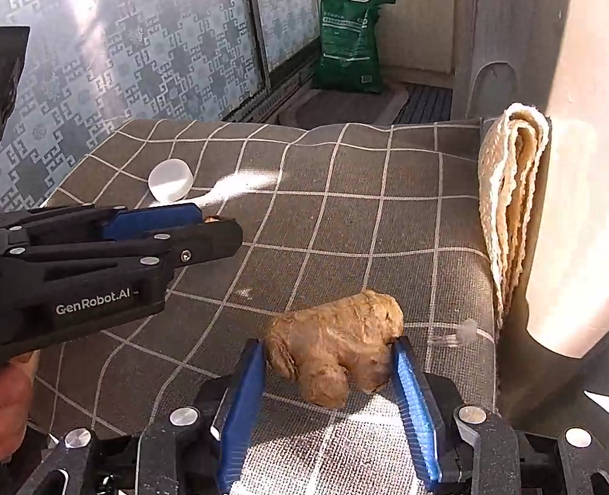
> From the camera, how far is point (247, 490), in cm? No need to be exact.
approximately 10 centimetres
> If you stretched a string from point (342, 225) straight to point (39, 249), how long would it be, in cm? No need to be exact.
approximately 15 centimetres
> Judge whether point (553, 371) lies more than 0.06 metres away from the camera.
yes
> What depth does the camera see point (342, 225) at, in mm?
approximately 197 millimetres
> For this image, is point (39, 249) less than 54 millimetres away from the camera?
no
